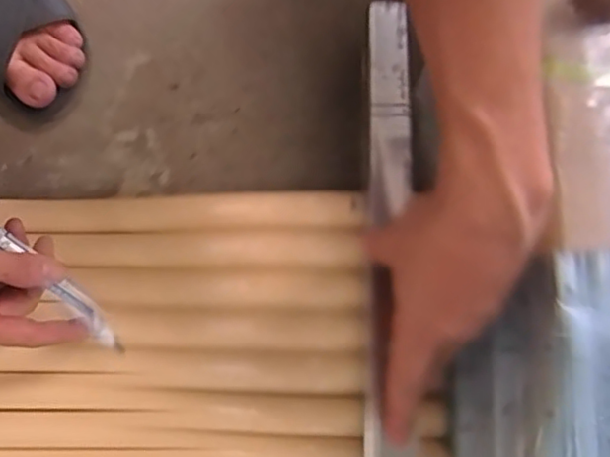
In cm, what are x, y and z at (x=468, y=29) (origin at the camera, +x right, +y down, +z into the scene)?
(8.6, -10.6, 32.4)

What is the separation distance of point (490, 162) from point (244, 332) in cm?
23.4

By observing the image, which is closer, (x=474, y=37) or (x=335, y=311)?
(x=474, y=37)

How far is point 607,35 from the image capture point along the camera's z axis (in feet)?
1.30

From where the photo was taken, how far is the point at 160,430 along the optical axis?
466 millimetres

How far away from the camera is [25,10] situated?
48.2cm

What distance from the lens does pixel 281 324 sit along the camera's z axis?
19.09 inches

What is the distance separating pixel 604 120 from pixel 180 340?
1.177 ft

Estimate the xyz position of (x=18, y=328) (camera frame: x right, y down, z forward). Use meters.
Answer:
(-0.187, 0.065, 0.377)

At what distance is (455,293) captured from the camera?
38.3 centimetres

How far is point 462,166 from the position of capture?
37.7 centimetres

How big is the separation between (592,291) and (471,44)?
164mm

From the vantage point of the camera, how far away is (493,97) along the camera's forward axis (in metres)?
0.36

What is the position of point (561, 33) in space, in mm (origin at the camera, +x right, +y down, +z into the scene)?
(171, -132, 417)

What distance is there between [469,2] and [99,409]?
38.7 centimetres

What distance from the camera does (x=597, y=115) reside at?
0.45 metres

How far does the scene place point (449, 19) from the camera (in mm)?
318

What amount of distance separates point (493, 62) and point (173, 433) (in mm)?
351

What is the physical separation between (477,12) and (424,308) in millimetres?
184
